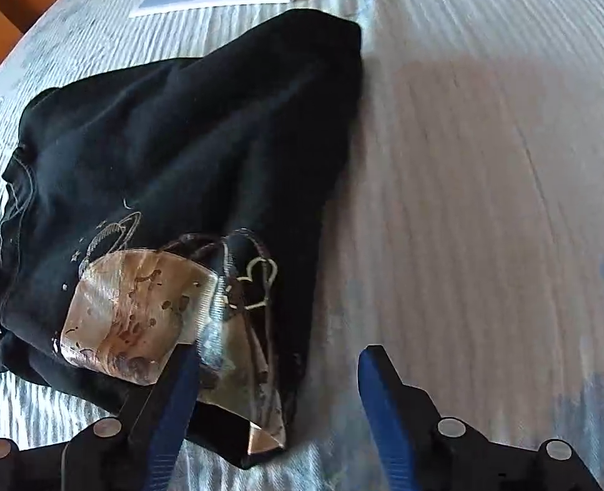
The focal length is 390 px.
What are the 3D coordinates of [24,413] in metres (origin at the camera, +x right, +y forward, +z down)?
(-0.175, 0.179, 0.107)

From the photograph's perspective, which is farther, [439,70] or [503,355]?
[439,70]

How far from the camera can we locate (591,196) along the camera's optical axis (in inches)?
5.51

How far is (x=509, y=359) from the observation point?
0.127 metres

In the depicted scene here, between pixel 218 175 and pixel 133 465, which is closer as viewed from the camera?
pixel 133 465

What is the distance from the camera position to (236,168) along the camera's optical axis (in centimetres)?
15.8

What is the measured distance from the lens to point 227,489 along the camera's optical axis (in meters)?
0.138

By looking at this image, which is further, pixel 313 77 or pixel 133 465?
pixel 313 77

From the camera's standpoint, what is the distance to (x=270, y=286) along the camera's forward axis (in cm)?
13.6

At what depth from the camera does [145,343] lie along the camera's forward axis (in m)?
0.140

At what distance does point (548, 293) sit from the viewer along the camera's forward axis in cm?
13.2

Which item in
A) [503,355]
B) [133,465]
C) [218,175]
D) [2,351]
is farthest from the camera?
[2,351]

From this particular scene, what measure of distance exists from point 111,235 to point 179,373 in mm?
96

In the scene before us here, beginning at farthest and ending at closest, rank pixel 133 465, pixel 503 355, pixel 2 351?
pixel 2 351 > pixel 503 355 > pixel 133 465

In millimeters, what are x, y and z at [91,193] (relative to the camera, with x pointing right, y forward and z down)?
(-116, 188, -29)

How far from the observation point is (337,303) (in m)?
0.155

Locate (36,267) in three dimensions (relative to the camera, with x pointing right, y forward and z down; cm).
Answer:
(-15.3, 18.3, 1.2)

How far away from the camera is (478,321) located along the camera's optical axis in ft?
0.447

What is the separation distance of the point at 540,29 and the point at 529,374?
0.673 feet

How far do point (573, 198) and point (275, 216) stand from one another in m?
0.135

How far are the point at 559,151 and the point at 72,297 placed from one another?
24.6cm

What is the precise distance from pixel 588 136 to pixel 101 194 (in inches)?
10.15

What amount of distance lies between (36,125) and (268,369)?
9.37 inches
